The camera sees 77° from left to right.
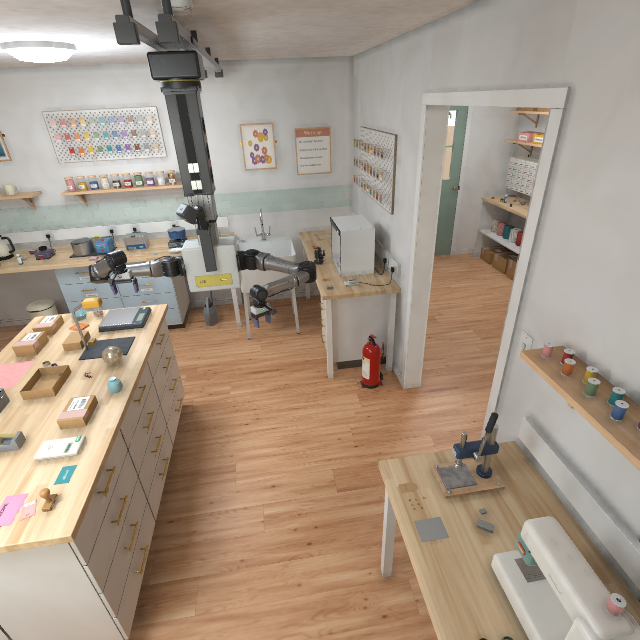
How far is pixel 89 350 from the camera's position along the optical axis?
7.574ft

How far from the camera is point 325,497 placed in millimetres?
2414

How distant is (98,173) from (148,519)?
10.912ft

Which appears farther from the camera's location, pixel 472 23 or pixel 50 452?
pixel 472 23

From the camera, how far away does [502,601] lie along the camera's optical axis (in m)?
1.208

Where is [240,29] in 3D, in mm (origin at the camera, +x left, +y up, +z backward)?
(419, 1529, -2104)

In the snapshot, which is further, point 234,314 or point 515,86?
point 234,314

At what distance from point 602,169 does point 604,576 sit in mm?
1251

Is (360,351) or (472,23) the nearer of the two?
(472,23)

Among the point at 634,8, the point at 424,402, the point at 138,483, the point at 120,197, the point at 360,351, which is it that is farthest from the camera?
the point at 120,197

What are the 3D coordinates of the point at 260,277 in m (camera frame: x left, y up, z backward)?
(0.554, 0.395, -3.717)

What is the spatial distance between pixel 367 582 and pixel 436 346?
2271 mm

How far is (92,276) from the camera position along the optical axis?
2172 millimetres

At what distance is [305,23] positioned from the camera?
2018 millimetres

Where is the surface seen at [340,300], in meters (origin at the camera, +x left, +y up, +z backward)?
(-0.165, 0.157, -3.213)

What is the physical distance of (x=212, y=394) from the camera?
3307mm

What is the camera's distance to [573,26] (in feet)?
3.972

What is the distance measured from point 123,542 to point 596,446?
75.75 inches

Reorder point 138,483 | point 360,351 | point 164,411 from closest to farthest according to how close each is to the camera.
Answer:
point 138,483 → point 164,411 → point 360,351

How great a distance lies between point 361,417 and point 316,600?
1.286m

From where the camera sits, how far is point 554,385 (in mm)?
1229

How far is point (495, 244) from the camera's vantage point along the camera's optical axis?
5745mm

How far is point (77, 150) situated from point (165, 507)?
3349mm
